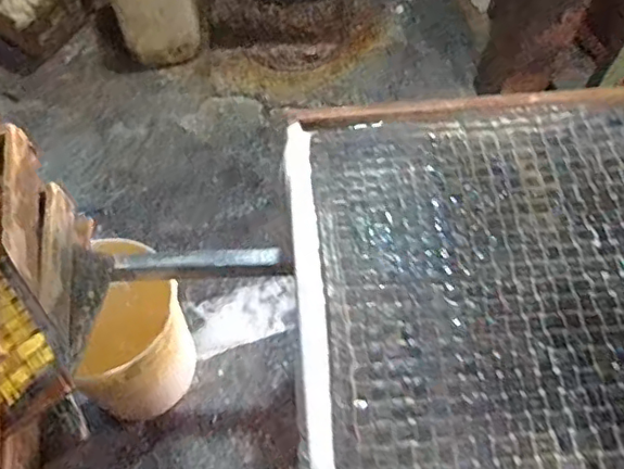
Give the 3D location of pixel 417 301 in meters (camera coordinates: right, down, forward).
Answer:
(0.124, 0.078, 0.751)

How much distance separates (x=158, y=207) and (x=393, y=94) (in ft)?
2.63

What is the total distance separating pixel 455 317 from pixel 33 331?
485 mm

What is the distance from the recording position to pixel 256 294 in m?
1.64

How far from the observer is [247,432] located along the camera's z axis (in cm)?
146.9

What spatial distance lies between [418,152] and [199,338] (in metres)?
0.93

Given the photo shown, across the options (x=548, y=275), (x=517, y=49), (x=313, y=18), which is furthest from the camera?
(x=313, y=18)

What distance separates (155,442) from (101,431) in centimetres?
12.4

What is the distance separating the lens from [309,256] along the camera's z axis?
2.543 ft

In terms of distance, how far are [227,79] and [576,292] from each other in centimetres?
142.8

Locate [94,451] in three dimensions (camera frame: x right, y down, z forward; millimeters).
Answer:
(-488, 483, 1435)

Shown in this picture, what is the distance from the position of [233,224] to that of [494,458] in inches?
45.31

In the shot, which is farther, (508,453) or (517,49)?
(517,49)

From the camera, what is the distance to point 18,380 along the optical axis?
27.28 inches

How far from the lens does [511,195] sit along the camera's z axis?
810 mm

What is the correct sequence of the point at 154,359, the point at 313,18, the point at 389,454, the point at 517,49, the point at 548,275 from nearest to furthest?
1. the point at 389,454
2. the point at 548,275
3. the point at 154,359
4. the point at 517,49
5. the point at 313,18

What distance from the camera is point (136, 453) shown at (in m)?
1.44

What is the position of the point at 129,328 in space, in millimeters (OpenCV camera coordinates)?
(-364, 185, 1257)

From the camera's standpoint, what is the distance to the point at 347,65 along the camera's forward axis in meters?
1.95

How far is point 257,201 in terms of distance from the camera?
174.6 centimetres

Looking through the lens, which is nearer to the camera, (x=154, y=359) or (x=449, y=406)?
(x=449, y=406)

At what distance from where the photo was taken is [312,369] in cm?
71.5

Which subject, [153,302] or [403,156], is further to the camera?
[153,302]
